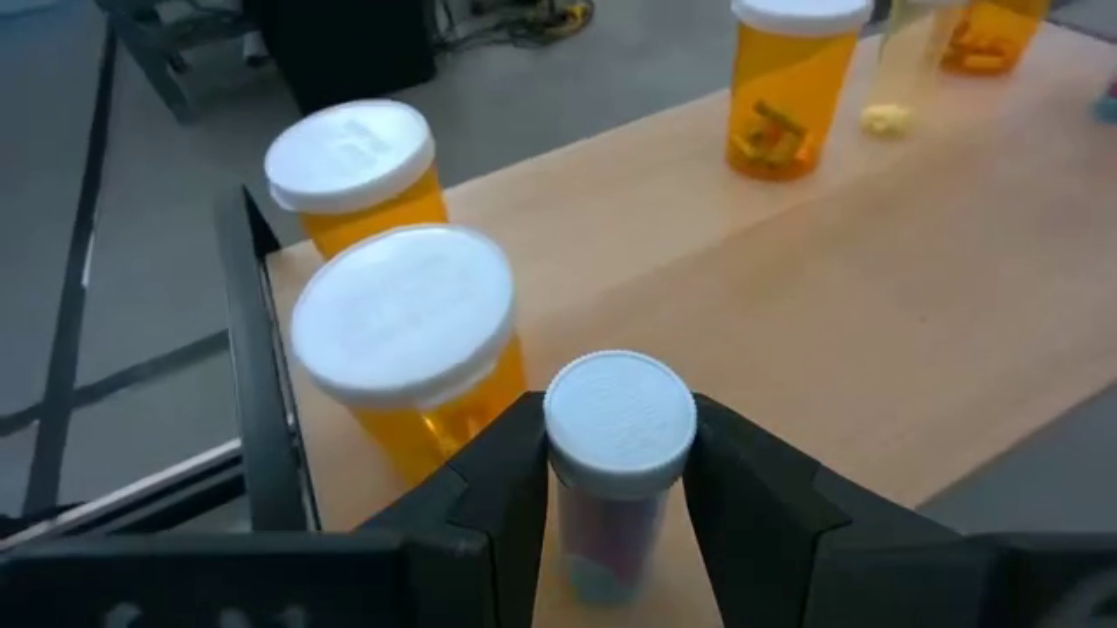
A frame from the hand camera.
From the image, the width of the small bottle is estimated at 20 mm.
From the lens, the small bottle is about 88 mm away.
